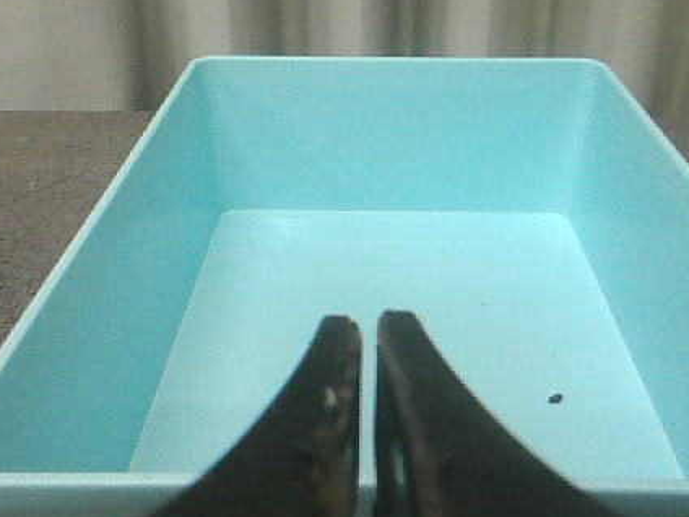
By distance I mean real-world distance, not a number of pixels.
The segment joining the spot at pixel x=454, y=220 and the spot at pixel x=350, y=306 has a length of 4.3 in.
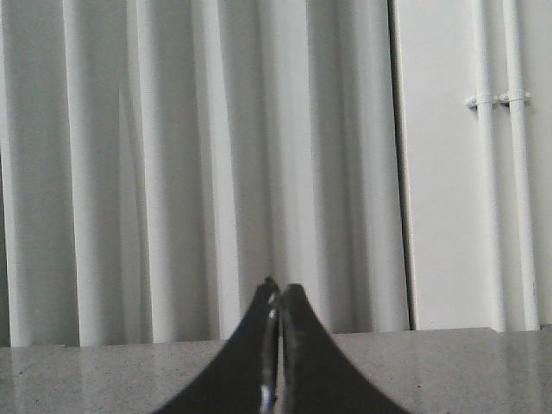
The segment joining the spot at pixel x=305, y=313 and the spot at pixel x=136, y=338 has a length of 28.8 in.
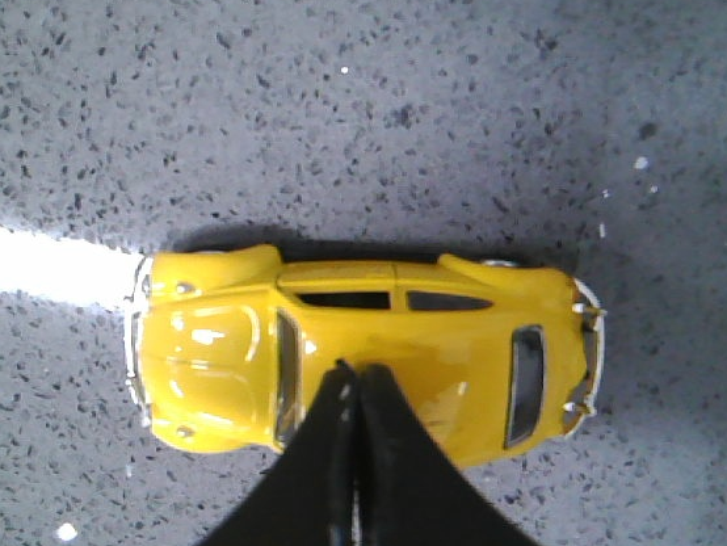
The segment joining the spot at pixel x=80, y=11 and the spot at pixel x=110, y=517 has a length of 5.1 in.
